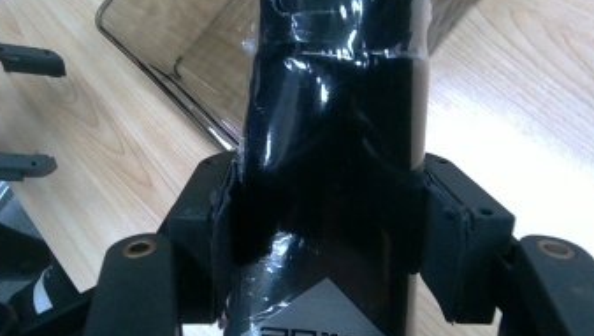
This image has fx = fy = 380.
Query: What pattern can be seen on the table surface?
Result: The table surface has a light wood grain pattern.
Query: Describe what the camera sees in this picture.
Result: A gripper with black fingers is holding a shiny, dark wrapped package above a light wooden surface. Behind the package is a wire-framed item with brownish mesh or see-through sides, and two dark grey pieces stick out at the left edge.
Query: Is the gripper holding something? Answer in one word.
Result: Yes
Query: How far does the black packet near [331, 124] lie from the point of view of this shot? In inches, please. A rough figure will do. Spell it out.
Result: three inches
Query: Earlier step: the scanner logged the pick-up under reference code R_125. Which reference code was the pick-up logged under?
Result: The pick-up was logged under reference code R_125.
